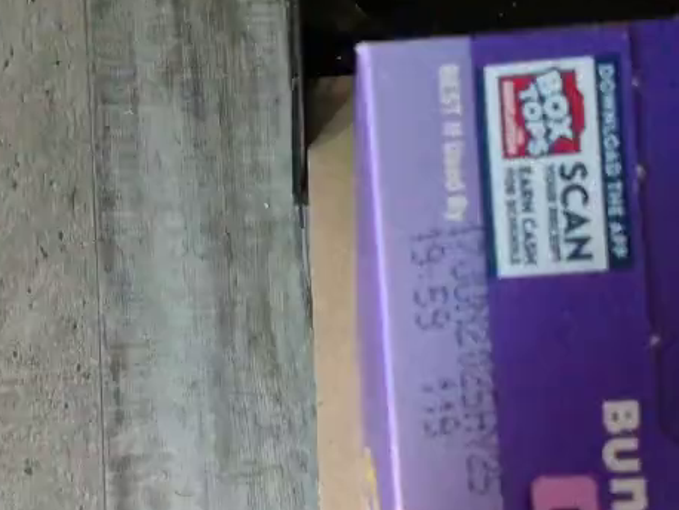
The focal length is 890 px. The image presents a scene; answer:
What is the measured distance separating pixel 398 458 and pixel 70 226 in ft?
0.985

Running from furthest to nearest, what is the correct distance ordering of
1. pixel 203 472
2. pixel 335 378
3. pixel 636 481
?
pixel 203 472 → pixel 335 378 → pixel 636 481

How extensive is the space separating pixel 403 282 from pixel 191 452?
11.14 inches

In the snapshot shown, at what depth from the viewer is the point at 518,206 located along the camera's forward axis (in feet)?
0.342

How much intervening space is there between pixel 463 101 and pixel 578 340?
0.100ft

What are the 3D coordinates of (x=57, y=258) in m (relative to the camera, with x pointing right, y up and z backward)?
(-0.119, -0.002, -0.373)

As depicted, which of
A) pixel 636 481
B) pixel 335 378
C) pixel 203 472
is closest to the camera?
pixel 636 481

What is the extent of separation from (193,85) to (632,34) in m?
0.298

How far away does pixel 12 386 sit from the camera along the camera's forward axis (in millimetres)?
366

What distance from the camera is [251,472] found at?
1.206 ft

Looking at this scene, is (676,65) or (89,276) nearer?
(676,65)

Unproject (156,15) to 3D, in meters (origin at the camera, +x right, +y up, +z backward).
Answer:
(-0.078, 0.102, -0.387)

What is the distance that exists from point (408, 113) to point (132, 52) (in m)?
0.303

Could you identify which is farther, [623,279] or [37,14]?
[37,14]

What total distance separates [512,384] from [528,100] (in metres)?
0.033

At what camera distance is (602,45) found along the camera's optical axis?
0.106m

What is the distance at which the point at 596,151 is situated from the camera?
105 millimetres

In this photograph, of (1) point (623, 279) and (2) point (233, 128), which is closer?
(1) point (623, 279)

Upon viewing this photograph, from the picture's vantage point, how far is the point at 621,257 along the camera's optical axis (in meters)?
0.104

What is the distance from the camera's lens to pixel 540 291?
4.06 inches

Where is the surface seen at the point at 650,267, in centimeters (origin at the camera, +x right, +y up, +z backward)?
(3.5, -0.2, -10.4)

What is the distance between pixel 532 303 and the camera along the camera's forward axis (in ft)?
0.338

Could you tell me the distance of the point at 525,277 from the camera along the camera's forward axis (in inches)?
4.07
